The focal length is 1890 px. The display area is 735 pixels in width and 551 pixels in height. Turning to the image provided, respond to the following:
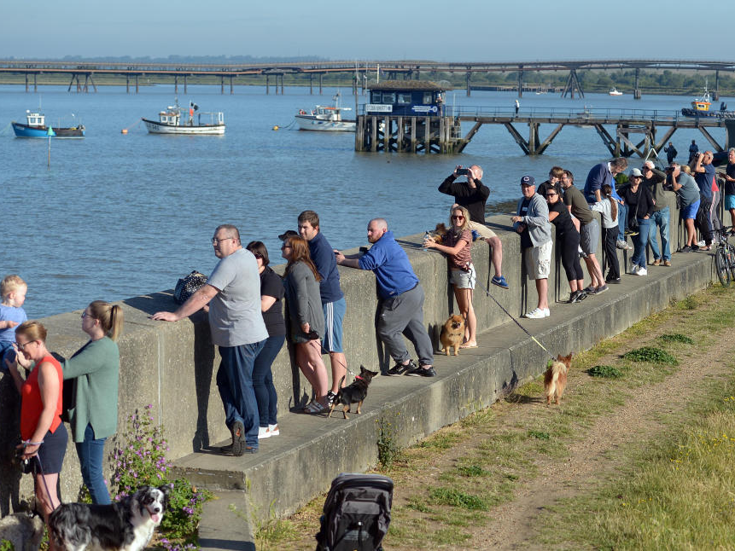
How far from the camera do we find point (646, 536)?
11.4 meters

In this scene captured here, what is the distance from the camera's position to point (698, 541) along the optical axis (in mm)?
11265

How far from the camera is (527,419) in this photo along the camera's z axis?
16598 millimetres

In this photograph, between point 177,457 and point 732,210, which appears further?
point 732,210

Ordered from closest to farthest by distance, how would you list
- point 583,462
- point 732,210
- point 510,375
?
point 583,462 → point 510,375 → point 732,210

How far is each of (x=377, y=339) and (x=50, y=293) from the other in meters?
33.0

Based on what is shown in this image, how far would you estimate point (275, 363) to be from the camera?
13.8 metres

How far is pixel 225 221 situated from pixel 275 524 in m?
62.1

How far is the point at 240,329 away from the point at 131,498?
7.82 feet

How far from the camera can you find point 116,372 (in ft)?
34.4

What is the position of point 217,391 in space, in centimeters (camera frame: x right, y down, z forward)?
(-103, 80, 1299)

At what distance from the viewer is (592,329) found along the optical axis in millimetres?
21469

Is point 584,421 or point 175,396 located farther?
point 584,421

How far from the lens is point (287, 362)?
14123 mm

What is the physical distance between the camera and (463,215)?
1756 centimetres

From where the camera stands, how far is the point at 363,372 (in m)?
14.2

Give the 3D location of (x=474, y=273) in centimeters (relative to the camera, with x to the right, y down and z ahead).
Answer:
(102, -2, 1793)

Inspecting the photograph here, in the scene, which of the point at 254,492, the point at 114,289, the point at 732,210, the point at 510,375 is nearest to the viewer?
the point at 254,492

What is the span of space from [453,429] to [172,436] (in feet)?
14.4

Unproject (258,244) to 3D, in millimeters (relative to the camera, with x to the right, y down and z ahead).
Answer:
(-742, -212, 12818)

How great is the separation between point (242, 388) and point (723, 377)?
8.18 m

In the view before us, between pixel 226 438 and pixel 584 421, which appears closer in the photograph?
pixel 226 438

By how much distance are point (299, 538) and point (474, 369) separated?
5262 millimetres
